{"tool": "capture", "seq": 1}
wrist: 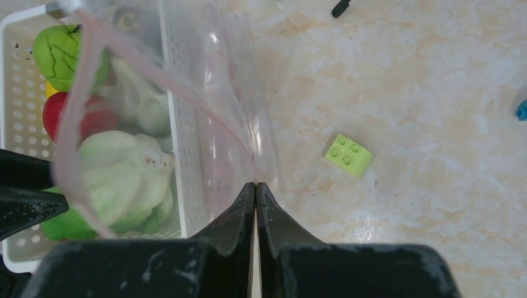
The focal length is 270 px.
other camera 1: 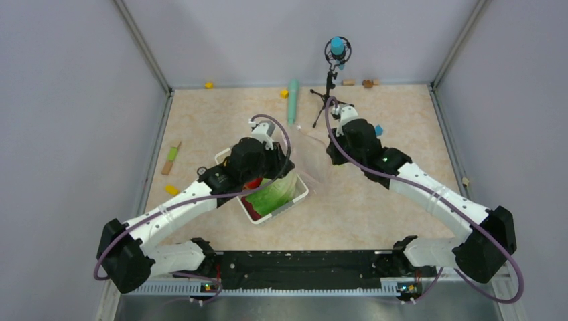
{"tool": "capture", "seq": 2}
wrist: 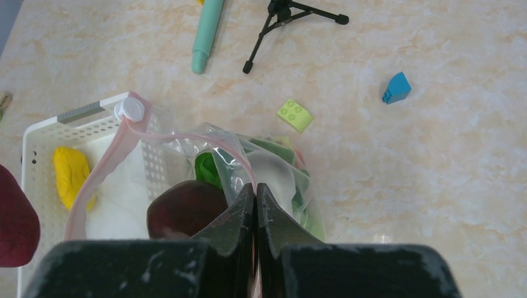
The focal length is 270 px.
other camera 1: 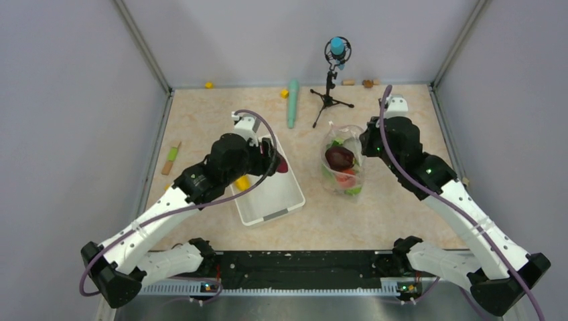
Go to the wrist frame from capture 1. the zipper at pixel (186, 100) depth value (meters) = 0.316
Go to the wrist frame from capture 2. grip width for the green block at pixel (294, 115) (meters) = 0.034
